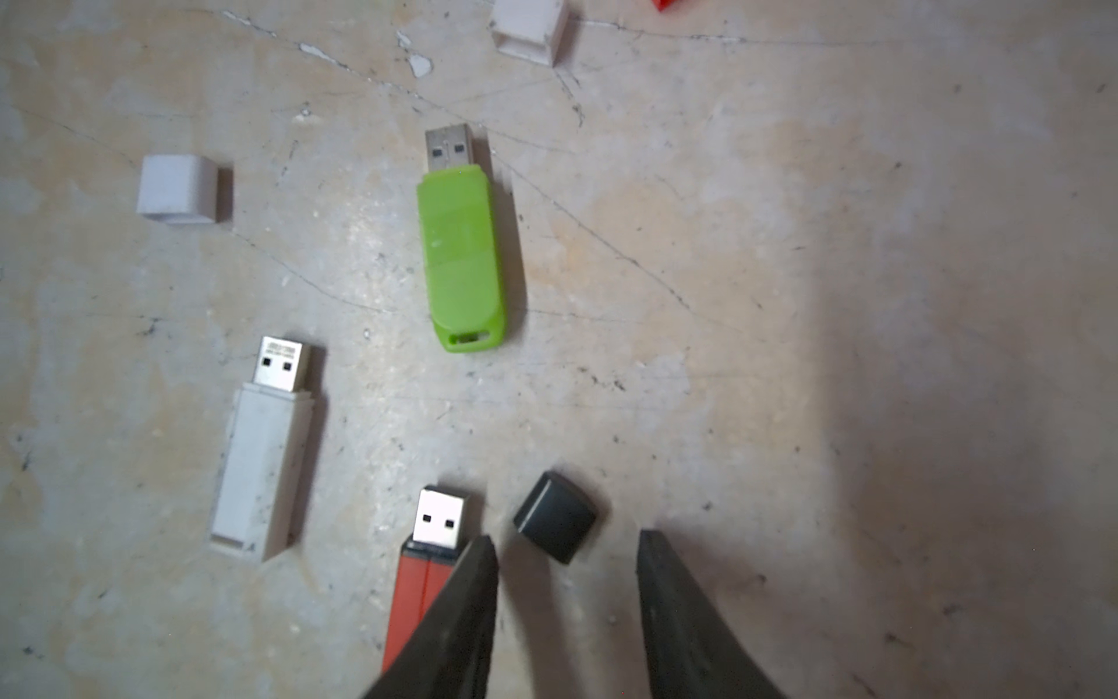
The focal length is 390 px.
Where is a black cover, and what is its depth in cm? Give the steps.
Pixel: (556, 525)
Edges: (528, 495), (587, 537)
Apparent span = √((587 - 528)² + (537 - 495)²) = 72 px
True span ≈ 1.8 cm
Distance from the camera = focal length × true span / apparent span = 390 × 1.8 / 72 = 9.8 cm
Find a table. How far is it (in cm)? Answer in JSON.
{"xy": [847, 302], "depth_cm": 10.1}
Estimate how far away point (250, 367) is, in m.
0.112
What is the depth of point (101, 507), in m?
0.112
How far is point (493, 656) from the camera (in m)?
0.103
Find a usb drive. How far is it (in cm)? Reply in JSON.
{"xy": [420, 581], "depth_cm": 9.8}
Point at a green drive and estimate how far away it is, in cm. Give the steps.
Pixel: (462, 255)
Edges: (421, 243), (494, 234)
Apparent span = √((494 - 421)² + (243 - 234)²) = 74 px
True span ≈ 1.9 cm
Distance from the camera = focal length × true span / apparent span = 390 × 1.9 / 74 = 10.0 cm
